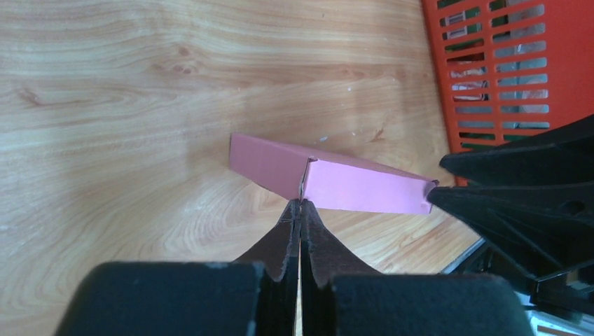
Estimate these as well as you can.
As far as I can tell, pixel x=532, y=75 is twenty-eight centimetres from the camera.
Between pixel x=270, y=243 and pixel x=147, y=118, the object deeper in the scene is pixel x=147, y=118.
Seen from the camera, pixel x=578, y=295 lies further off than pixel x=108, y=31 by about twenty-three centimetres.
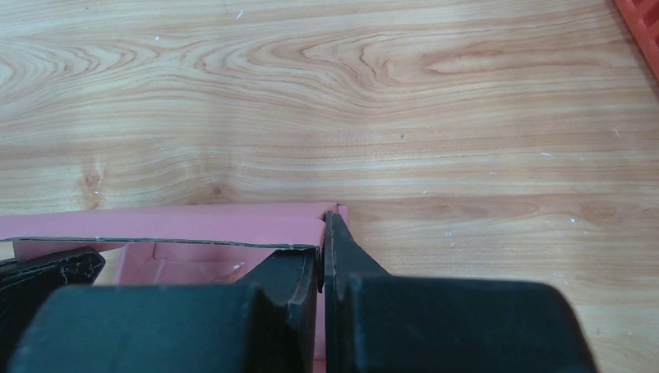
As far as I can tell, pixel x=300, y=125 is twenty-three centimetres from the camera.
Between pixel x=262, y=275 and pixel x=628, y=34, the object deeper in the scene is pixel x=628, y=34.
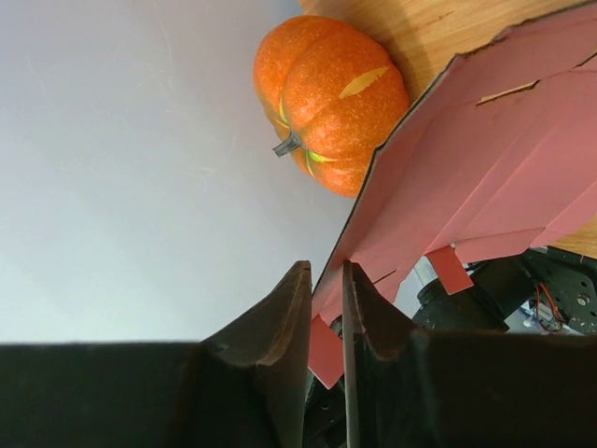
As far as I can tell, pixel x=347, y=80 is thirty-nine centimetres from the camera.
Between pixel x=37, y=182 and pixel x=346, y=35, the object deeper in the scene is pixel x=37, y=182.
